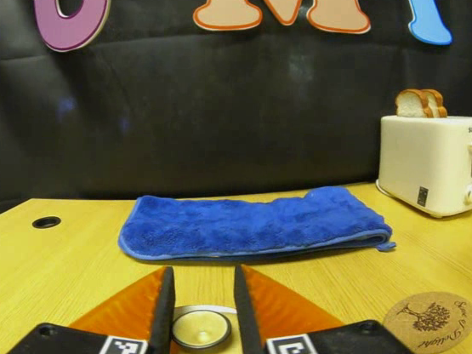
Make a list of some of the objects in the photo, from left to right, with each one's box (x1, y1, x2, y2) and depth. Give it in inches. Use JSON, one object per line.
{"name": "blue towel", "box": [119, 186, 395, 260], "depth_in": 11.2}
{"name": "bread slice", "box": [395, 88, 435, 117], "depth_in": 13.4}

